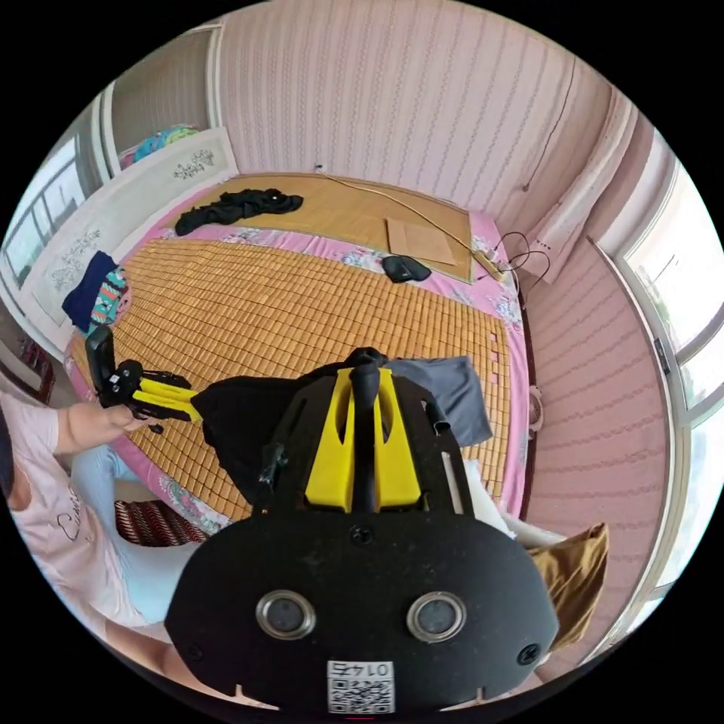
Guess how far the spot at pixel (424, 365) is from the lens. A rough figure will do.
Approx. 21 inches
